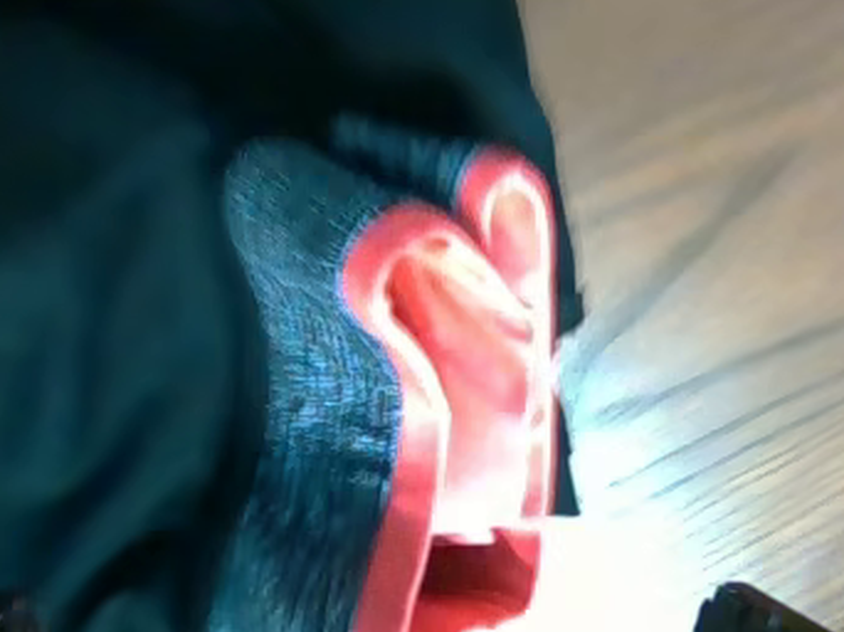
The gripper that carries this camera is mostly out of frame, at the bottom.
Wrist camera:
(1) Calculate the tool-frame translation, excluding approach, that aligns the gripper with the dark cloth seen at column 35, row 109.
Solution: left by 7.1 centimeters; up by 4.2 centimeters
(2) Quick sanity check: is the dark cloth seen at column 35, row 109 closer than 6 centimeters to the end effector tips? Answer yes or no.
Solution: no
